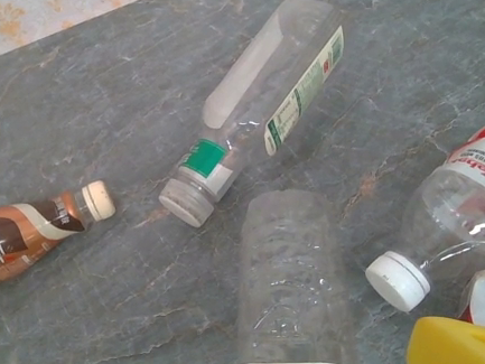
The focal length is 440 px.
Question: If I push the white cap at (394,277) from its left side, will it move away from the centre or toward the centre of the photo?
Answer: away from the centre

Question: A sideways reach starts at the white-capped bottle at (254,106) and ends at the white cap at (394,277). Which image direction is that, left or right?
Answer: right

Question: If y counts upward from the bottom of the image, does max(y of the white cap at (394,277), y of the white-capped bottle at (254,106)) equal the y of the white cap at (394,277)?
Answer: no

